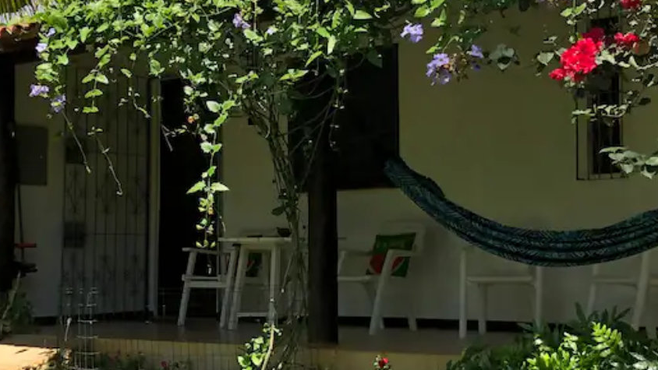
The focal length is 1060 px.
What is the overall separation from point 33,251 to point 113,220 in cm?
87

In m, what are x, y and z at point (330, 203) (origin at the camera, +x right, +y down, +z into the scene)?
(0.01, 0.12, 6.79)

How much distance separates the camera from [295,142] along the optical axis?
6.92 meters

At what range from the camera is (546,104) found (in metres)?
7.74

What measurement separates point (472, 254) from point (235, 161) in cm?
269

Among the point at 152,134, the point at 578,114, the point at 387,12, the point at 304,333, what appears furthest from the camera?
the point at 152,134

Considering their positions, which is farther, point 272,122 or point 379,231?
point 379,231

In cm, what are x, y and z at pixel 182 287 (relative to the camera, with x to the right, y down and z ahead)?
(-139, 98, 1011)

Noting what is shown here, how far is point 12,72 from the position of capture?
9.54m

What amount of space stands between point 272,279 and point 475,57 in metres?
2.89

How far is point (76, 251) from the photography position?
1004cm

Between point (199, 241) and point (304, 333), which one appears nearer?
point (304, 333)

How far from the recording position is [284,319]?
655cm

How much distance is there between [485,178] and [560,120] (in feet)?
2.41

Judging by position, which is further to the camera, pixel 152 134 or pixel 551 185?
pixel 152 134

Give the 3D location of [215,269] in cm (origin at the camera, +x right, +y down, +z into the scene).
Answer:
(-99, 75, 937)

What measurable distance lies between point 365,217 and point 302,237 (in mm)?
677

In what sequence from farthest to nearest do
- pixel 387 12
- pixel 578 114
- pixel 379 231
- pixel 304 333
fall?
1. pixel 379 231
2. pixel 304 333
3. pixel 387 12
4. pixel 578 114

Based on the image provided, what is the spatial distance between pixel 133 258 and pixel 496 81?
4.25 metres

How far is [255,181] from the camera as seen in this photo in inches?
368

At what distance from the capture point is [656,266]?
267 inches

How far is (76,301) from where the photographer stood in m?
9.98

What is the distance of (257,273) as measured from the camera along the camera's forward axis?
29.4ft
